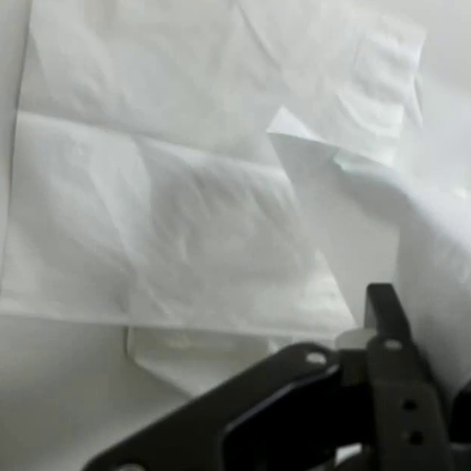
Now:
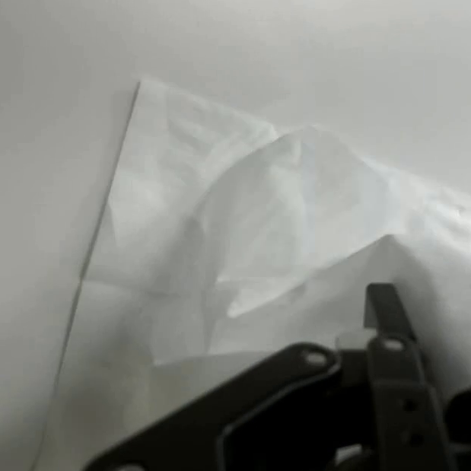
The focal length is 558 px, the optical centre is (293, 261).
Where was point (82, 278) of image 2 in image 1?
[16, 108]
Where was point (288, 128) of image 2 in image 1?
out of view
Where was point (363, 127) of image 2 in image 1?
out of view
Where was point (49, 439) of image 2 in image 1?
[7, 257]
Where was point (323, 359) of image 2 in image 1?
on the gripper
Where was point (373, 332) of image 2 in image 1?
on the gripper
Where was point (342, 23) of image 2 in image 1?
out of view
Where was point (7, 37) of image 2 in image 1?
out of view
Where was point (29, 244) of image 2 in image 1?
out of view
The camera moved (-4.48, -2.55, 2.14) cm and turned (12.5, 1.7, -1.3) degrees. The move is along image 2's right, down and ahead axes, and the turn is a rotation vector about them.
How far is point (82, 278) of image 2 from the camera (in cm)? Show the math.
Same point in image 1: (16, 108)
Lens distortion: small
Without the rotation = (16, 108) rotated by (-12.5, -1.7, 1.3) degrees = (8, 226)
Disparity in x = 8 - 82 = -74 px
Pixels from centre = 8 - 293 = -285 px
Depth = (focal length * move right - pixels from centre * move ahead) / disparity = (558 * (-4.48) - (-285) * 2.14) / (-74) = (-2499.84 - (-609.9)) / (-74) = -1889.94 / (-74) = 25.5 cm
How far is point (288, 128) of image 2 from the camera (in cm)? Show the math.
Same point in image 1: out of view, so can't triangulate
Depth ≈ 27.9 cm
